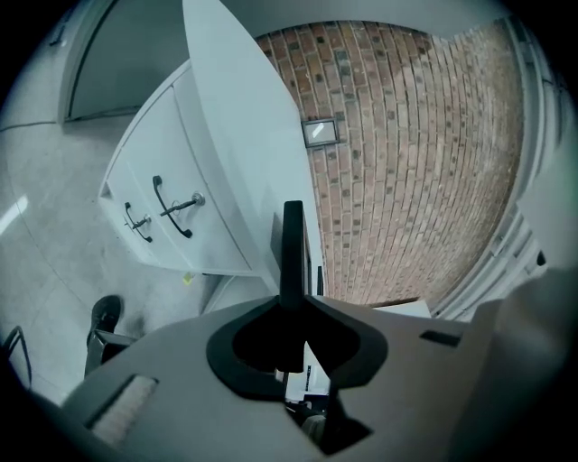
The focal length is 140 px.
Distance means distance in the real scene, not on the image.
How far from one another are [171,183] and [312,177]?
60.9 cm

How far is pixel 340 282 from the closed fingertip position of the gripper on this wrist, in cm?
120.8

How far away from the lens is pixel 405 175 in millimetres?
561

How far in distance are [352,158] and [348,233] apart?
447mm

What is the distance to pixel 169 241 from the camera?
0.794 feet

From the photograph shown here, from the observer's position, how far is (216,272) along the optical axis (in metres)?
0.27

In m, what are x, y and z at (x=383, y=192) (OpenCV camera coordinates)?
(0.488, -0.198, 0.641)

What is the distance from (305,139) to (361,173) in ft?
1.04

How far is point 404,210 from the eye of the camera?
67.4 cm

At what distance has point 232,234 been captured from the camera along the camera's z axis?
0.630 ft

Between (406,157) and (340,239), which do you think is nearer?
(406,157)

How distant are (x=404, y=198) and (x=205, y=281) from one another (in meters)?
1.32

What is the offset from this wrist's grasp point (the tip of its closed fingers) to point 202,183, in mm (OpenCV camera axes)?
(-121, -111, 40)

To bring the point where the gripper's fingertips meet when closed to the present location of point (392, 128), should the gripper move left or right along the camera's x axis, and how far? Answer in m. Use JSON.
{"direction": "right", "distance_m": 0.448}

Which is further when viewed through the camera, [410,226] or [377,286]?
[377,286]

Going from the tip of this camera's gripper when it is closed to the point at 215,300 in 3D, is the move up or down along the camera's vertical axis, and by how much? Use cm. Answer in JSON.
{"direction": "down", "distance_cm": 40.5}

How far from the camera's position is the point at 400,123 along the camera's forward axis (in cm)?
42.7

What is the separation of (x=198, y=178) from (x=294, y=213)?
134mm

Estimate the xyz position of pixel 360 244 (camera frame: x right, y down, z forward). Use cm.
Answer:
(46.6, 10.5, 86.9)

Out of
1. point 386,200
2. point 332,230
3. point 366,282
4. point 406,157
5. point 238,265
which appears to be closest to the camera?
point 238,265

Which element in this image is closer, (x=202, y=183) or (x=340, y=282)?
(x=202, y=183)

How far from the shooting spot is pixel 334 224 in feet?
2.64

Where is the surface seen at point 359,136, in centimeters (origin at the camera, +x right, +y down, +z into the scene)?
(30.5, -42.0, 51.0)

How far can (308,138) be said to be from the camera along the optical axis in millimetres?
520

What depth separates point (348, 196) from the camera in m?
0.69

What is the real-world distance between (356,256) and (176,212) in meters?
1.03

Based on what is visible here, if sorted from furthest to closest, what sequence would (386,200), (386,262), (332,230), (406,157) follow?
(386,262) → (332,230) → (386,200) → (406,157)
